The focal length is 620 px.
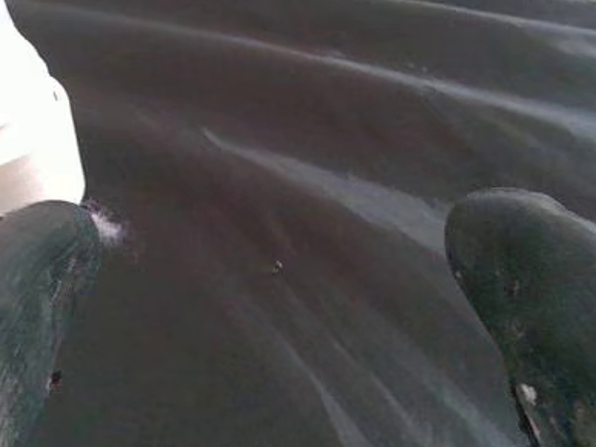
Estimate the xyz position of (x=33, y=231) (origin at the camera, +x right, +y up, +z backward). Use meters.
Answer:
(-0.035, -0.001, -0.080)

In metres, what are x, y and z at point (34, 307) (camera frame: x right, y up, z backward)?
(-0.031, -0.010, -0.071)

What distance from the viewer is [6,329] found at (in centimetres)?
6.6

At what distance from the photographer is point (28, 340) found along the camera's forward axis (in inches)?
2.77

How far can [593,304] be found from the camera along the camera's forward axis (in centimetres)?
7.3

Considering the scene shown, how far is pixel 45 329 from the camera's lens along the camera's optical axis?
0.07 meters

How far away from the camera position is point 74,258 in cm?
8.6

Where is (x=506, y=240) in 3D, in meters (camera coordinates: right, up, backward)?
(0.029, -0.002, -0.092)

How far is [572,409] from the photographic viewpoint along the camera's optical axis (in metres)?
0.08

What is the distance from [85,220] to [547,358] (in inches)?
2.60

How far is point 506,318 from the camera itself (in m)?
0.09

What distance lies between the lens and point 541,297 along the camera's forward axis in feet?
0.27

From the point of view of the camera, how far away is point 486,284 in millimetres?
96
